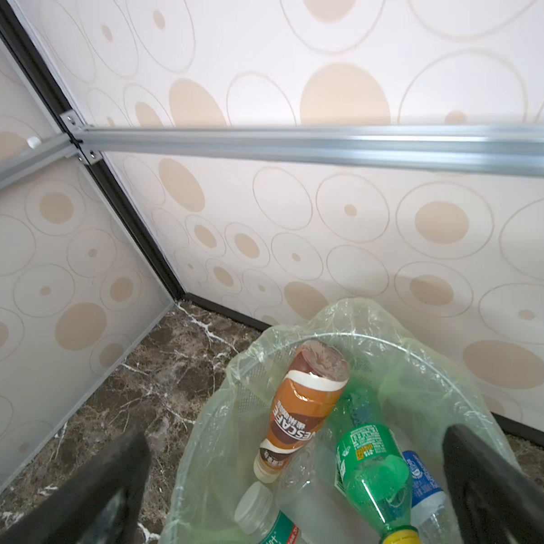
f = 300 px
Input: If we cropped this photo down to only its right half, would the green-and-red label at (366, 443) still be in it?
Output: Yes
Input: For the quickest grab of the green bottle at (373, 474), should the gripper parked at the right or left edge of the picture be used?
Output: Right
